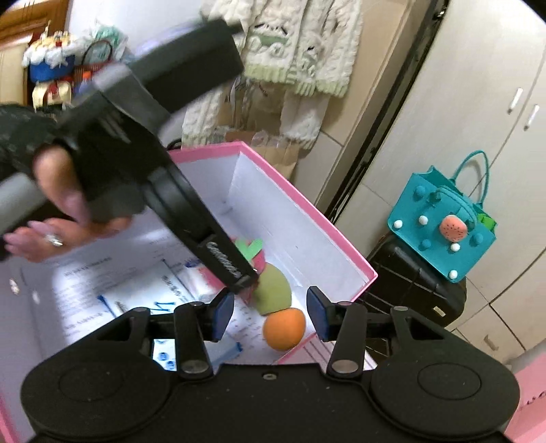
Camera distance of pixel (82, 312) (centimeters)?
19.3 cm.
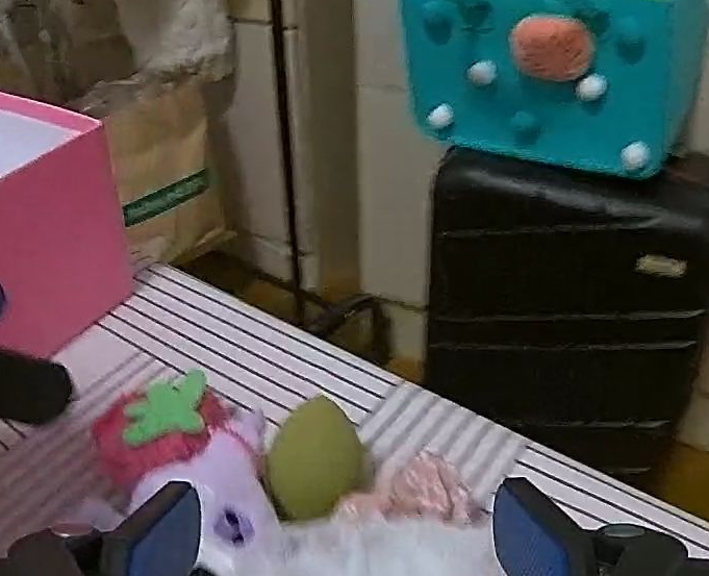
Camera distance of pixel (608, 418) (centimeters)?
92.2 cm.
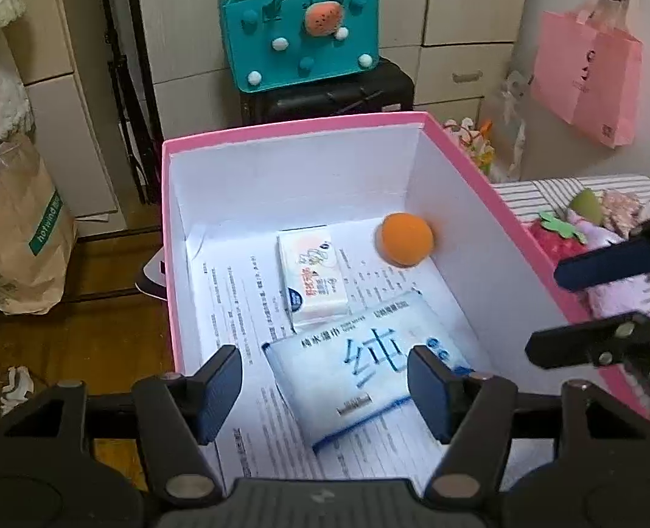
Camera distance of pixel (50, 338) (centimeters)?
101.9 cm.
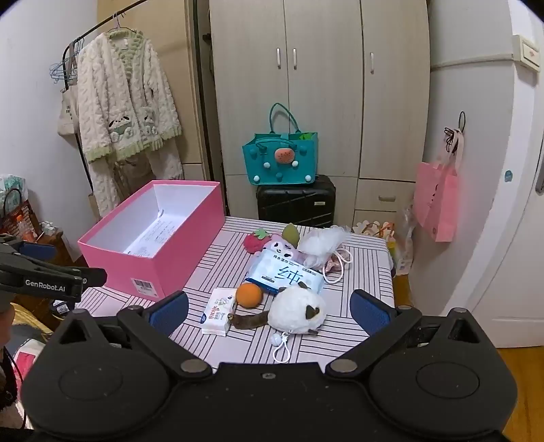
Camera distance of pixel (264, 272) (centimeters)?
41.5 cm.
